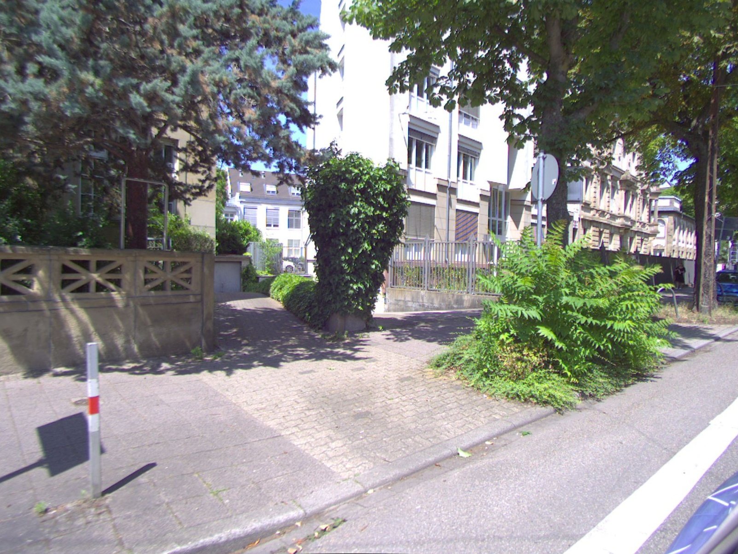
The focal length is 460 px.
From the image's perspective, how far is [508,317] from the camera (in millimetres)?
5907

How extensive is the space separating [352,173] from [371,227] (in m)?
0.97

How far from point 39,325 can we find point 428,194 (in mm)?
16912

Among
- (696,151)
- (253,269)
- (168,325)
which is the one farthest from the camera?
(253,269)

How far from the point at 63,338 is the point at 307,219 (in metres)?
4.41

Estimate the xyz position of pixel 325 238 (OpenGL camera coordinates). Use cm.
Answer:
(-79, 66, -831)

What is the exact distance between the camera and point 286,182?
7.74 m

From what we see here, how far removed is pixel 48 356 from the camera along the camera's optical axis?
5192mm

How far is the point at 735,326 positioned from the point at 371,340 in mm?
10108

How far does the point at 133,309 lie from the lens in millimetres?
5856

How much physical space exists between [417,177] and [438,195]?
4.86ft

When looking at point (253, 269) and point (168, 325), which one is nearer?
point (168, 325)

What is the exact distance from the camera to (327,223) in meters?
8.04

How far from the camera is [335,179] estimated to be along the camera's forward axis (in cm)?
801

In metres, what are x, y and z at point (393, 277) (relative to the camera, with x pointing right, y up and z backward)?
(1.00, 0.00, -18.71)

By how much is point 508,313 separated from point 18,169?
27.6 ft

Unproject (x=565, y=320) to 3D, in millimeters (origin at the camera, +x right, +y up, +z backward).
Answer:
(2500, -526, -5909)

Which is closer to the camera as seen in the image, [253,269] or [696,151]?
[696,151]

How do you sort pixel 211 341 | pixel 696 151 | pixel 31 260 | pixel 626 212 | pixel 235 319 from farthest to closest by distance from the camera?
1. pixel 626 212
2. pixel 696 151
3. pixel 235 319
4. pixel 211 341
5. pixel 31 260

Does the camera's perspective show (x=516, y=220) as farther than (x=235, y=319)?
Yes

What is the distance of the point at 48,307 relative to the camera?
204 inches

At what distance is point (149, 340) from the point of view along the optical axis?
602cm

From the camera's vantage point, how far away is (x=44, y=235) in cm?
551
